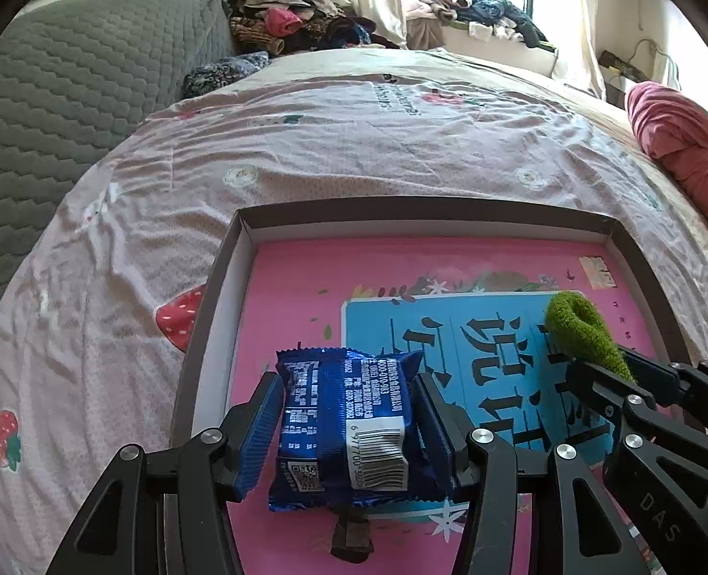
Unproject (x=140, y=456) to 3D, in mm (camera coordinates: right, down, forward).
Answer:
(-61, 47, 57)

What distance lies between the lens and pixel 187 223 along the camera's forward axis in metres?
0.217

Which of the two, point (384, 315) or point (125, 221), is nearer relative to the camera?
point (384, 315)

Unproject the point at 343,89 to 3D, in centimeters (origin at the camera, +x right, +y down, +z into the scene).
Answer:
(-1.6, -33.6, 41.7)

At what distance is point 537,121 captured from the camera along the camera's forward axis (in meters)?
0.355

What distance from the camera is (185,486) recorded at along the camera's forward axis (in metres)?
0.051

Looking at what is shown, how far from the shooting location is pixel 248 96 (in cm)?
43.4

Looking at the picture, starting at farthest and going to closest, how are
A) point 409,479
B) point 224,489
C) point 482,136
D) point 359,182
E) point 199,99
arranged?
point 199,99, point 482,136, point 359,182, point 409,479, point 224,489

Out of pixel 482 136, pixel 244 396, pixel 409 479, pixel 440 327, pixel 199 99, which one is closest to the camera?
pixel 409 479

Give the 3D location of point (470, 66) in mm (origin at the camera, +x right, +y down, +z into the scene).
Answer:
(408, -780, 754)

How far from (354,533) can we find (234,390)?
9.1cm

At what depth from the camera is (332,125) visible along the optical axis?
1.000ft

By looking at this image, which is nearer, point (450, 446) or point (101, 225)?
point (450, 446)

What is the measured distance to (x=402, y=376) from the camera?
111 mm

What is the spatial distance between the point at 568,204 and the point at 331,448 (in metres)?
0.274

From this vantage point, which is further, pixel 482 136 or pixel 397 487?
pixel 482 136

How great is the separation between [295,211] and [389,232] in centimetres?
6.3

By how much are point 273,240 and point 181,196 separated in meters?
0.140

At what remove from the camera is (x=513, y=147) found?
270 millimetres

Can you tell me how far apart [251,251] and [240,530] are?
0.163 meters

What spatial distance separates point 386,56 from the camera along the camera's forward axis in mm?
800

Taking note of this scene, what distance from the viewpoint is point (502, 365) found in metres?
0.138

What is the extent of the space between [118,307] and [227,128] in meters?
0.283
